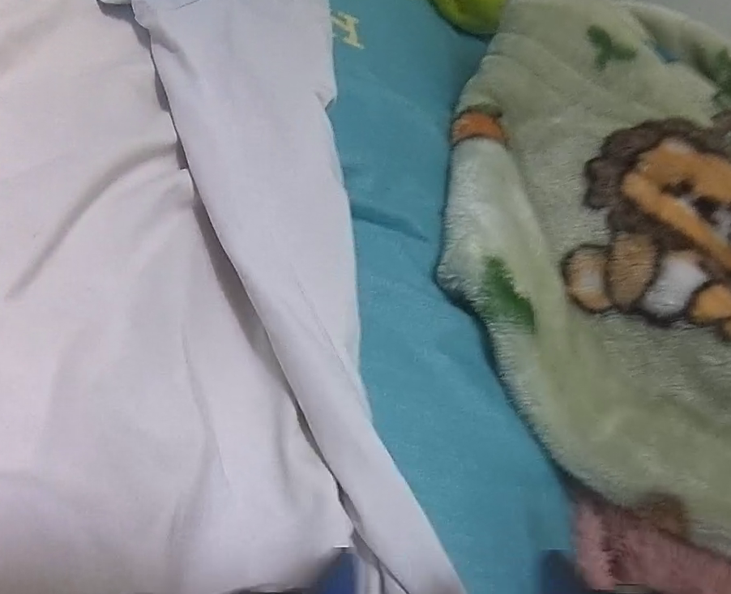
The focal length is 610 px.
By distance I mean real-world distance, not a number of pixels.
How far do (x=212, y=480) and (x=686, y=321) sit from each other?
26.1cm

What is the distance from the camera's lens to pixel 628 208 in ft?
1.160

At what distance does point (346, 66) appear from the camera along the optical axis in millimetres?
377

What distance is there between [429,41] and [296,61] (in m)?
0.262

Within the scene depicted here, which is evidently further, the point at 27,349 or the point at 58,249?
the point at 58,249

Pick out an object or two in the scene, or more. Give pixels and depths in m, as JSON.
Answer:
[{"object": "turquoise bed sheet", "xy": [396, 194], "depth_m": 0.332}, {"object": "white shirt", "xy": [63, 259], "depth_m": 0.185}]

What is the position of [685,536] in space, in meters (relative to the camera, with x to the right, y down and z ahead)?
(0.157, 0.114, 0.249)

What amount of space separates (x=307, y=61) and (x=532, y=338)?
0.189 meters

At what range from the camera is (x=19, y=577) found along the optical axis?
0.129 metres

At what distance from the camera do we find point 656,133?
1.249 feet

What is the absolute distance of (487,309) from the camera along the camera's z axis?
11.64 inches

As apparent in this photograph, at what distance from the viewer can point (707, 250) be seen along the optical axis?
0.332m

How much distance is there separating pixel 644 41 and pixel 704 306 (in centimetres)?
28.9

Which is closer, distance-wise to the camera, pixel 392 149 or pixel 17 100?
pixel 17 100

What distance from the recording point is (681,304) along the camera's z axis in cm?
30.7

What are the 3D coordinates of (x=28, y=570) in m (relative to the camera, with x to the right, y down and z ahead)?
(-0.094, 0.067, 0.131)

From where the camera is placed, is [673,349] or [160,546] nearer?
[160,546]

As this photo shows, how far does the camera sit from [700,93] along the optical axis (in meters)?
0.413
